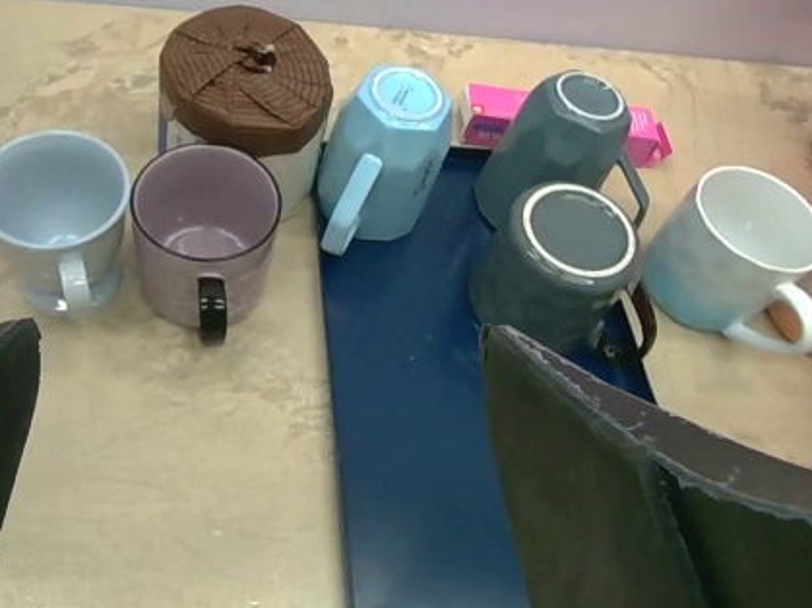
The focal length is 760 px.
Q1. Suppose the dark grey mug at (561, 262) is moved to where the pink mug at (206, 204) now sits. Which way does it go in the image, left or right?
Options: left | right
A1. left

Q2. If you flipped this picture across its vertical axis, on which side of the pink mug at (206, 204) would the light blue mug at (388, 146) be: left or right?
Options: right | left
A2. left

Q3. A hand sweeping in sideways from the left side of the frame would come level with which one first, the light blue mug at (388, 146) or the dark grey mug at (561, 262)?
Options: the dark grey mug | the light blue mug
A3. the light blue mug

Q4. If you convert top-origin pixel y to y-up coordinates using y' = height - y, which has the smaller y', the light blue mug at (388, 146) or the dark grey mug at (561, 262)?
Options: the dark grey mug | the light blue mug
A4. the dark grey mug

